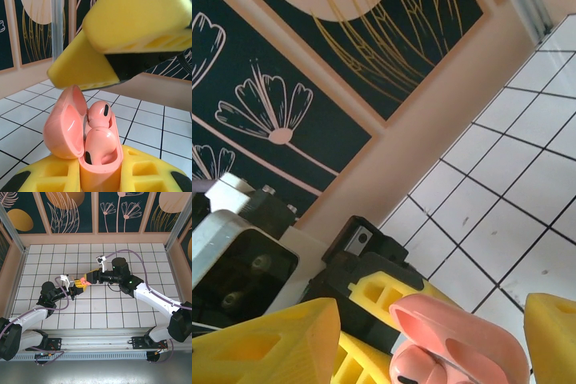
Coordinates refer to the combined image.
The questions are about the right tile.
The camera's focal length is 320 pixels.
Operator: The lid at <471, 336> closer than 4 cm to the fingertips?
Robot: yes
